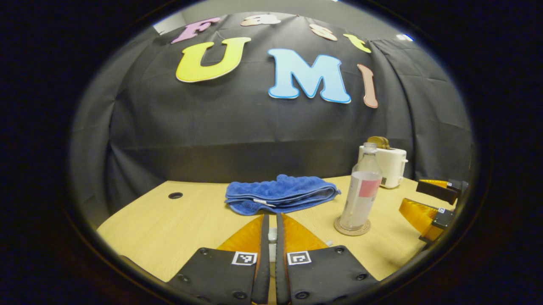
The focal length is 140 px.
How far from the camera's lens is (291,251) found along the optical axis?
67 millimetres

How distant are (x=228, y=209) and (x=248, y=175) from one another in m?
0.21

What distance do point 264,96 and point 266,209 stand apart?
45.5 cm

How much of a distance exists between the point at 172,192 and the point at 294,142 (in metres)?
0.54

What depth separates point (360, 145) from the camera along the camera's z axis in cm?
54.1

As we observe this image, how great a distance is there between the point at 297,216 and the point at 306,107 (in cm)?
45.0

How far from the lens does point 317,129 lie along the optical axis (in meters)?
0.52

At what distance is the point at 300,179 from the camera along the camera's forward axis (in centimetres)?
47.1

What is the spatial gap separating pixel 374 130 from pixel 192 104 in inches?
33.00

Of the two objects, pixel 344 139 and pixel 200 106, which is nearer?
pixel 200 106

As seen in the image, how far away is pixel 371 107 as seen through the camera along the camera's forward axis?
0.51 m

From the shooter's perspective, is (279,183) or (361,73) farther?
(361,73)

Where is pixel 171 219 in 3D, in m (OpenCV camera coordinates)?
(-0.266, 0.193, 0.248)

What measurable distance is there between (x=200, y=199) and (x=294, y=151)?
0.41 metres

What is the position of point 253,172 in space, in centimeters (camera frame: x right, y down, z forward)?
(-7.5, 7.6, 53.5)

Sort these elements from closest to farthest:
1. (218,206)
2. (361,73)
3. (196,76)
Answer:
(218,206)
(196,76)
(361,73)

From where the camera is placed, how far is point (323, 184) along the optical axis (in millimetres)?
389

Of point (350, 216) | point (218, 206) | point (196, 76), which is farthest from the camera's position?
point (196, 76)

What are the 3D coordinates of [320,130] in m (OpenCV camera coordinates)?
(0.198, -0.116, 0.526)

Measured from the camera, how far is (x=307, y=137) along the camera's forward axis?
1.727ft

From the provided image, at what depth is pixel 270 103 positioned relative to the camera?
495mm

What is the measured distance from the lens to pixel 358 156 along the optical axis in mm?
541

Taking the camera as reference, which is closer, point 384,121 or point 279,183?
point 279,183
